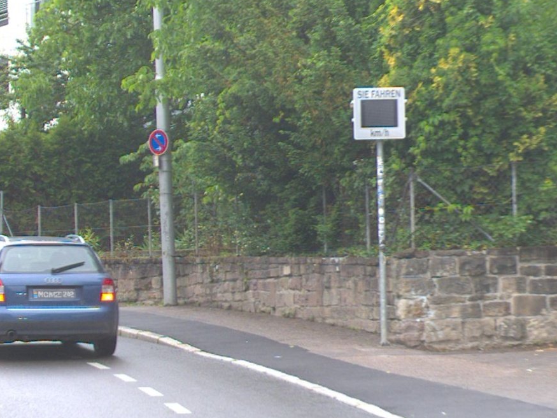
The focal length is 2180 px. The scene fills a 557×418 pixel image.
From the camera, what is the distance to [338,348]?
86.8 feet

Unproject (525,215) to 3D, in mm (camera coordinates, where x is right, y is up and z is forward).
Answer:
(3090, -71, 27176)

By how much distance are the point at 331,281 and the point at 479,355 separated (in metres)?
5.93

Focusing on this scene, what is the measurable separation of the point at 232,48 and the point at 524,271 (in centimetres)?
649

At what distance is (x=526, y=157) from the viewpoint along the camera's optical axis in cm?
2706

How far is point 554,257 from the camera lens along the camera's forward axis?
26445 millimetres

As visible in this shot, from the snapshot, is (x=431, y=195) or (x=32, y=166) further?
(x=32, y=166)

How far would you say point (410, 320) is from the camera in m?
27.0

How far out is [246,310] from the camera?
33064mm

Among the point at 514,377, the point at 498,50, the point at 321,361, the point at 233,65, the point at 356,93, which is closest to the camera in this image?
the point at 514,377

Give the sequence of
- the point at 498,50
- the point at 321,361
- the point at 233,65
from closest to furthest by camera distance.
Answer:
the point at 321,361, the point at 498,50, the point at 233,65

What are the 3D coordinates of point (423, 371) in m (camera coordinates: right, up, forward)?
(1.47, -1.63, 22.05)

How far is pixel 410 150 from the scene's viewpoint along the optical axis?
27.0m

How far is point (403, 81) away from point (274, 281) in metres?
6.72

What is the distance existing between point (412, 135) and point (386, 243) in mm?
2587

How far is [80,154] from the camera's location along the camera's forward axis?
47255 mm

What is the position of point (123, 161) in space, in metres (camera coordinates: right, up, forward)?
(-3.36, 1.03, 47.70)

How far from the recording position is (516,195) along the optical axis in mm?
27173

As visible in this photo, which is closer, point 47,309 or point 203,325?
point 47,309

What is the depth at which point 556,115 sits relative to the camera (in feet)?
88.9

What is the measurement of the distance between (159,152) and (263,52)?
11001mm

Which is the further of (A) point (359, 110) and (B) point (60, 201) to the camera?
(B) point (60, 201)

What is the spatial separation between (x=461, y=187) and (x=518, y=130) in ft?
3.26
